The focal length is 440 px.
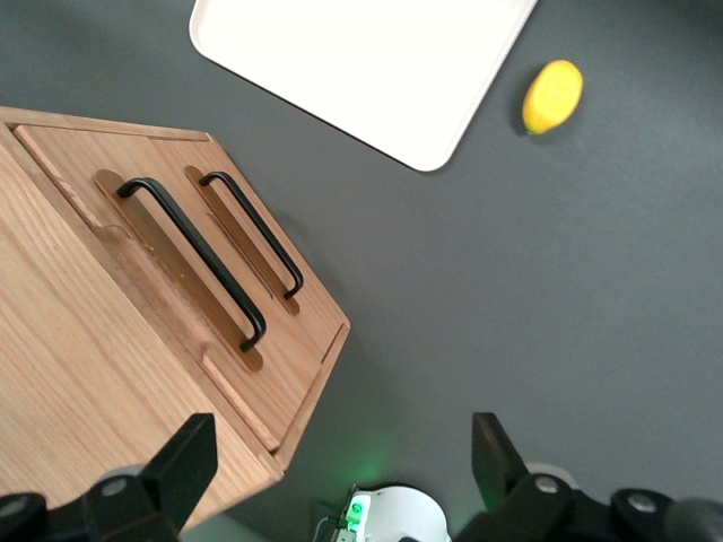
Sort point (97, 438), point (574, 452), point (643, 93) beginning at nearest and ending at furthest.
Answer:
point (97, 438)
point (643, 93)
point (574, 452)

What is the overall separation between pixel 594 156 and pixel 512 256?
0.16m

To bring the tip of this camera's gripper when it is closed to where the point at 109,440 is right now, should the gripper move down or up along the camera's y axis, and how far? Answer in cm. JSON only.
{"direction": "down", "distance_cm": 8.3}

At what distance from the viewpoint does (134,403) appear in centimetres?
33.1

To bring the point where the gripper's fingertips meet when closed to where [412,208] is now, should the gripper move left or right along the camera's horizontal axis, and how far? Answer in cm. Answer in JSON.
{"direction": "right", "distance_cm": 7.2}

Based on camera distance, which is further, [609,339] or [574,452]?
[574,452]

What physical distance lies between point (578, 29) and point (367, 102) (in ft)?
0.87

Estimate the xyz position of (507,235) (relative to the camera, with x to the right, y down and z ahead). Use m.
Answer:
(0.190, -0.048, 0.587)

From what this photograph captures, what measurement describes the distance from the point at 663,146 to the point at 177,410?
1.990 ft

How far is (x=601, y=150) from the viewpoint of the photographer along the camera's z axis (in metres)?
0.54

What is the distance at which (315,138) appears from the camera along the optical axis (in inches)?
23.18

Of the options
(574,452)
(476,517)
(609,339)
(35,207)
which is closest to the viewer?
(476,517)

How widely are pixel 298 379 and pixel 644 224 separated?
1.562 ft

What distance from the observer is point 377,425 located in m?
0.70

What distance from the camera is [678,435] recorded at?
2.064 feet

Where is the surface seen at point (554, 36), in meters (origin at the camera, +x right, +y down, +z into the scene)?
(0.224, -0.281, 0.516)

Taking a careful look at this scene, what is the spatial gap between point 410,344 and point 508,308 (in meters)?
0.15

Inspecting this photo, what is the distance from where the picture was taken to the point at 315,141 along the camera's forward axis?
23.21 inches

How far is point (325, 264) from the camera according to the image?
0.64 metres

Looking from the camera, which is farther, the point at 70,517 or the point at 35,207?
the point at 35,207

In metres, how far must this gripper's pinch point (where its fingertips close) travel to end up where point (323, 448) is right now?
0.62

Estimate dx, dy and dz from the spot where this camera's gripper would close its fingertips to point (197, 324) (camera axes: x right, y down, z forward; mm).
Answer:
(-127, -10, 194)

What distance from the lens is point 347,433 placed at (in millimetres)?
710

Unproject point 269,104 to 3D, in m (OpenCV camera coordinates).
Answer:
(-0.132, -0.225, 0.585)

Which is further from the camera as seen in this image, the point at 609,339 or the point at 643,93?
the point at 609,339

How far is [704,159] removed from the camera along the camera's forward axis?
0.53 meters

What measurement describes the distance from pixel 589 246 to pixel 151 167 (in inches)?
21.00
